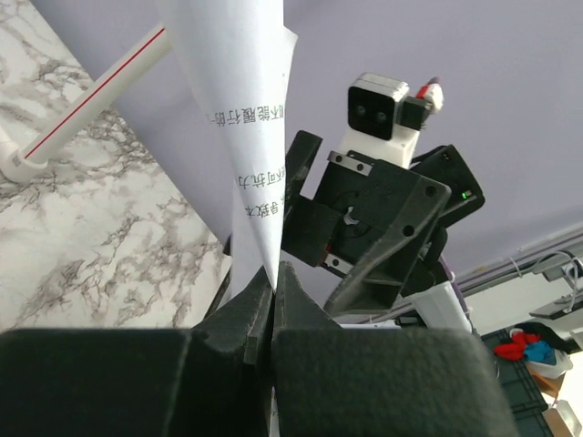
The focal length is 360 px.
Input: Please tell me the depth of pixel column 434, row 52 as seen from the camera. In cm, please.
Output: 59.6
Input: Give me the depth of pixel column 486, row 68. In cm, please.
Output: 59.9
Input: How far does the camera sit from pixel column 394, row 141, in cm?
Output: 28.5
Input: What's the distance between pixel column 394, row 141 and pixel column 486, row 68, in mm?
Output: 444
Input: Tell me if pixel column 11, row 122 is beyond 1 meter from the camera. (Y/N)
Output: N.
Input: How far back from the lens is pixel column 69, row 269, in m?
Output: 0.460
